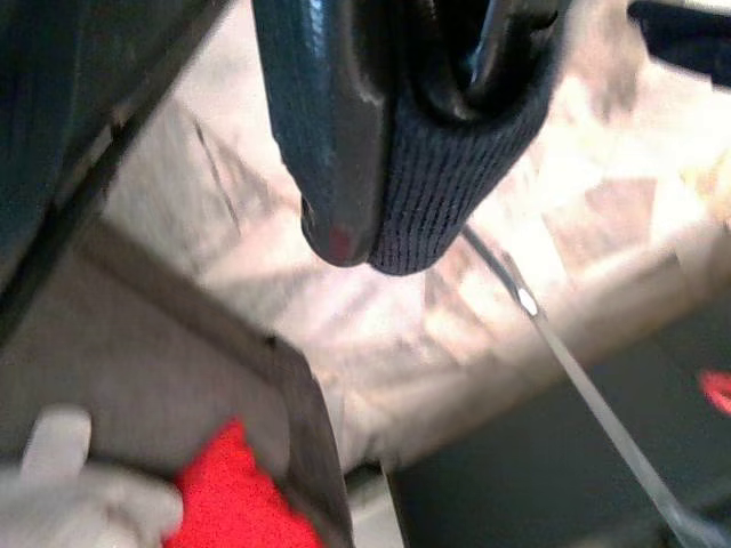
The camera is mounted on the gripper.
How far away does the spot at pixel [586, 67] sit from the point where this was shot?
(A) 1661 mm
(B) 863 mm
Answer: (B) 863 mm
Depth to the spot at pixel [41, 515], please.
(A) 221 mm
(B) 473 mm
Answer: (B) 473 mm
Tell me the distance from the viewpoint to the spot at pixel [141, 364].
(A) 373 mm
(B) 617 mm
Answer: (B) 617 mm
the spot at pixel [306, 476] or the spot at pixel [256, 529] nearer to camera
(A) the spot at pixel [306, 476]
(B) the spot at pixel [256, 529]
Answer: (B) the spot at pixel [256, 529]
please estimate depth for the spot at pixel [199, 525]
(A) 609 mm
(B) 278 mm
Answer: (A) 609 mm
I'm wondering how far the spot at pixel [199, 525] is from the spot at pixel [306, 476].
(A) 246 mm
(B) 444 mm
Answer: (A) 246 mm
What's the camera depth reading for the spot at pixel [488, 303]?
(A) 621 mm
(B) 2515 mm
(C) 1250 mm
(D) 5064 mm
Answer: (C) 1250 mm
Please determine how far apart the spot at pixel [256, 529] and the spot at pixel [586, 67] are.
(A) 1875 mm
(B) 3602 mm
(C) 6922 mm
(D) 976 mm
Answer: (D) 976 mm
